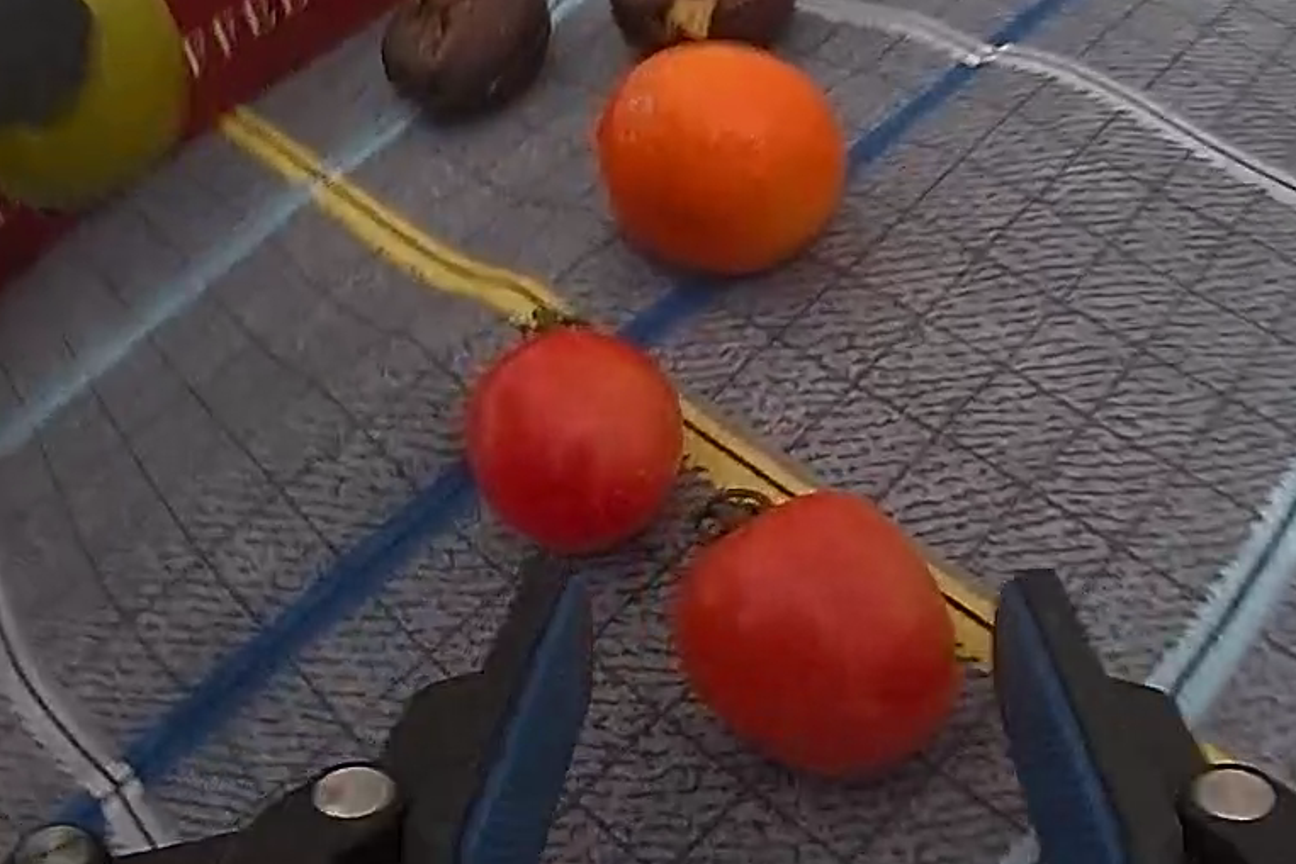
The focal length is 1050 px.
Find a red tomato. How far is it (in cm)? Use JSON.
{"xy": [816, 635], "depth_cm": 11.2}
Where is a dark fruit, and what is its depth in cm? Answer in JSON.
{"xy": [466, 38], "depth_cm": 21.9}
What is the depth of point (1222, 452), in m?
0.151
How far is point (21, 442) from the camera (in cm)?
17.8
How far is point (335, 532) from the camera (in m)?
0.158
